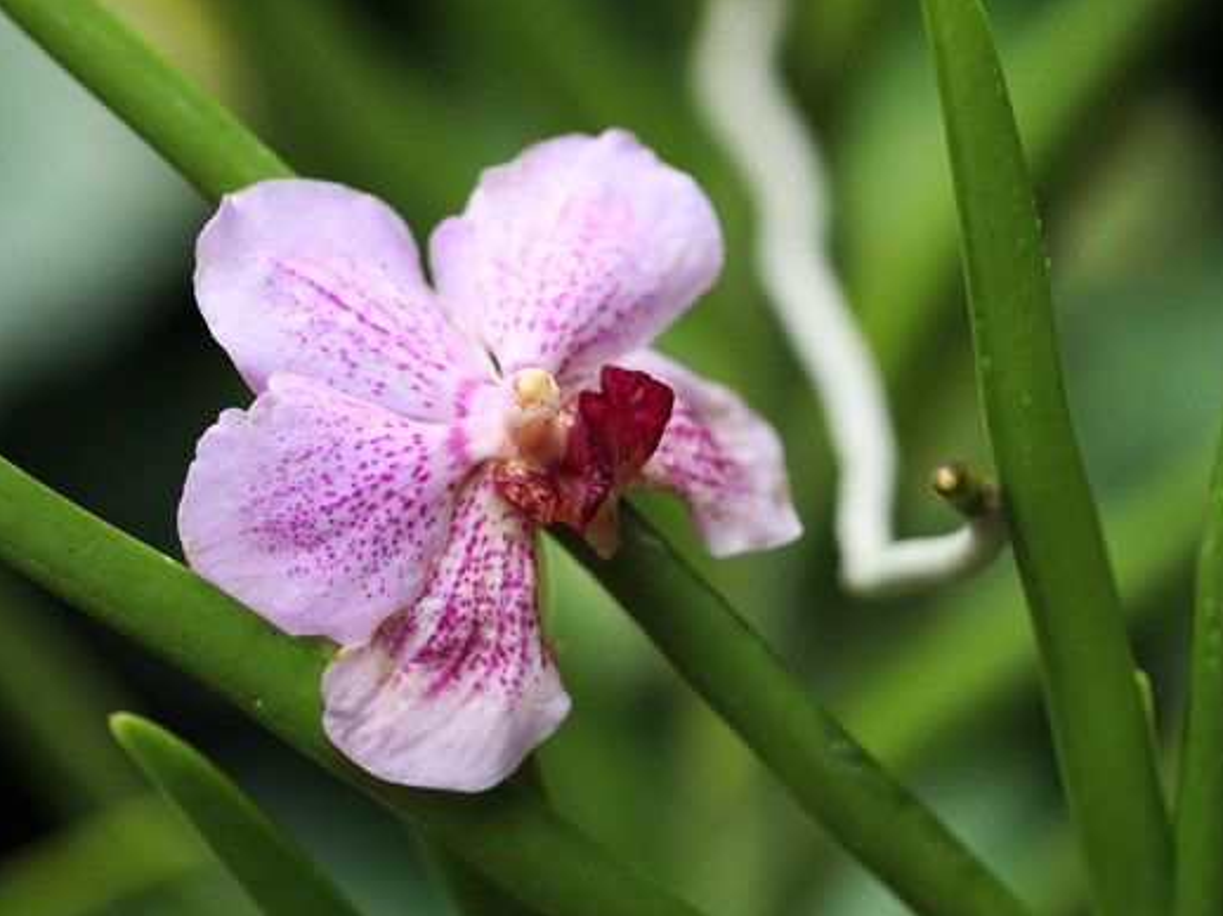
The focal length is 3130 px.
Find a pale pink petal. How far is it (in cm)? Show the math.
Location: (454, 664)
Edges: (400, 782), (520, 515)
Size in the image = √((520 − 400)² + (782 − 515)²) = 293 px
Real size ≈ 2.4 cm
Distance = focal length × real size ÷ size in the image = 3130 × 2.4 ÷ 293 = 25.6 cm
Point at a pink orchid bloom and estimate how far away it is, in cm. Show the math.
Location: (459, 433)
Edges: (326, 730), (610, 131)
Size in the image = √((610 − 326)² + (730 − 131)²) = 663 px
Real size ≈ 5.4 cm
Distance = focal length × real size ÷ size in the image = 3130 × 5.4 ÷ 663 = 25.5 cm
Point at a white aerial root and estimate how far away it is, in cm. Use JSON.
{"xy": [820, 296], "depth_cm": 36.7}
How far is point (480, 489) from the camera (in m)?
0.26
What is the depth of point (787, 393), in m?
0.42
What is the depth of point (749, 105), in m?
0.41
